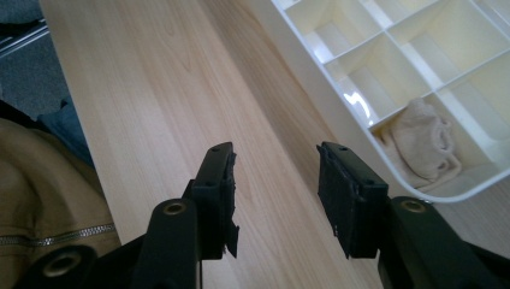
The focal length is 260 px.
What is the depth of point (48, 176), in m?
0.27
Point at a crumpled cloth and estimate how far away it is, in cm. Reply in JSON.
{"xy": [425, 141], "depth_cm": 17.6}
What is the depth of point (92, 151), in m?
0.26
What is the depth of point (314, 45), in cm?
24.9
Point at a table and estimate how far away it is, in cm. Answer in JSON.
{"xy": [150, 90], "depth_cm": 26.5}
